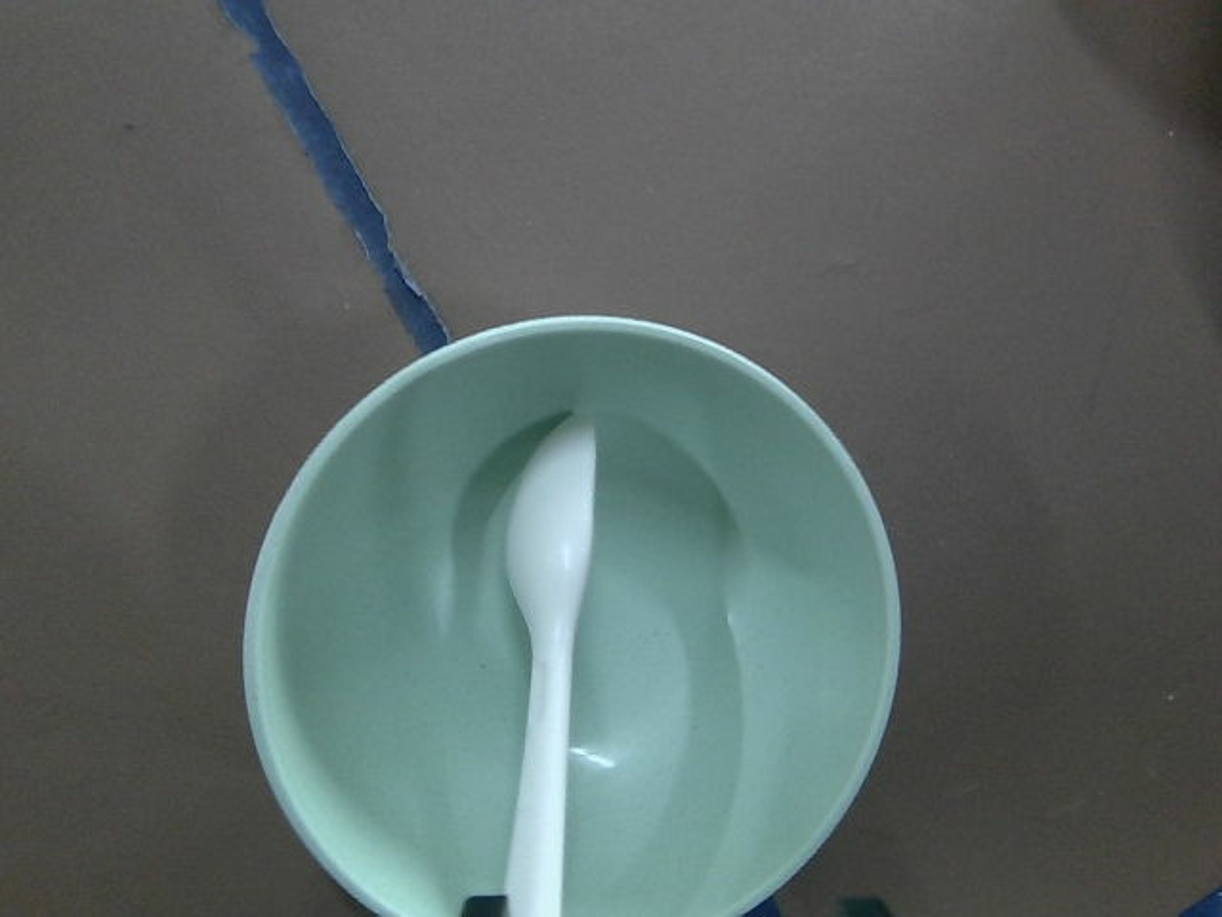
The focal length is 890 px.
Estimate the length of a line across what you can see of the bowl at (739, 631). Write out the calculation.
True size ≈ 13.4 cm
Edge pixels: (247, 617), (898, 617)
Size in pixels = 898 − 247 = 651 px
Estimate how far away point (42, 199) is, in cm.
21.1
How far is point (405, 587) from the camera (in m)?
0.216
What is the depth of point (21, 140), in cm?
21.0
